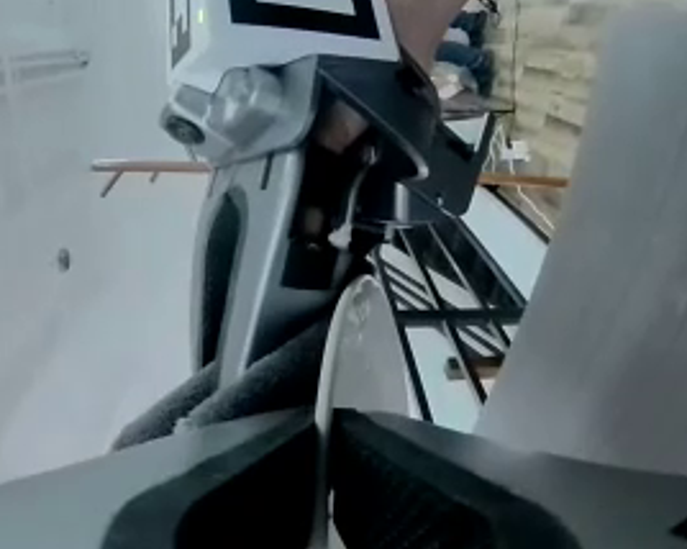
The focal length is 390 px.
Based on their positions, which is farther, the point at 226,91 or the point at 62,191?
the point at 62,191

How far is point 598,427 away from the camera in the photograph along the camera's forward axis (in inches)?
17.35

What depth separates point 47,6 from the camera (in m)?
2.444

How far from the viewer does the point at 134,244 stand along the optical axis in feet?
13.911

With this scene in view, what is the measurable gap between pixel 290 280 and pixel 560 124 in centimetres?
187.1

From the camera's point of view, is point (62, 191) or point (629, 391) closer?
point (629, 391)

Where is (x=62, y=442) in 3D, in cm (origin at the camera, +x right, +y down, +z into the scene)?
(-298.2, 191.1, 353.8)

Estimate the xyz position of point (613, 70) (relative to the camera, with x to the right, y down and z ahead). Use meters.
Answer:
(0.335, -0.238, 0.382)

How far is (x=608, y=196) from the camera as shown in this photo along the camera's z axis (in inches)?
16.56

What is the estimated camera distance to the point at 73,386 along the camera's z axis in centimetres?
379.3

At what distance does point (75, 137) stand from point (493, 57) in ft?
13.225

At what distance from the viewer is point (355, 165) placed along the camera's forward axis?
0.133m

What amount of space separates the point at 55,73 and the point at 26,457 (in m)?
3.630

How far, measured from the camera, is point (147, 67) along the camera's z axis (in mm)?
3277

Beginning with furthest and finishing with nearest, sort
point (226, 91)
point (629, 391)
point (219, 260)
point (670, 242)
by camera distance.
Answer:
point (629, 391), point (670, 242), point (219, 260), point (226, 91)

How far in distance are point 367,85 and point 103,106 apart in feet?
14.528

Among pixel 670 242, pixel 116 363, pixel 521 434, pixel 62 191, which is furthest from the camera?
pixel 116 363

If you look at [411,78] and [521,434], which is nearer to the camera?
[411,78]

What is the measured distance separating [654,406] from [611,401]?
0.235 feet

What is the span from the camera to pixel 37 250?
10.119 ft

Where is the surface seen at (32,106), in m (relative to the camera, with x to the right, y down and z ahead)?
(-2.789, -1.428, 2.662)

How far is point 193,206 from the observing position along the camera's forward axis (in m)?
4.177

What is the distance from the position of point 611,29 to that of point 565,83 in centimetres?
140.1
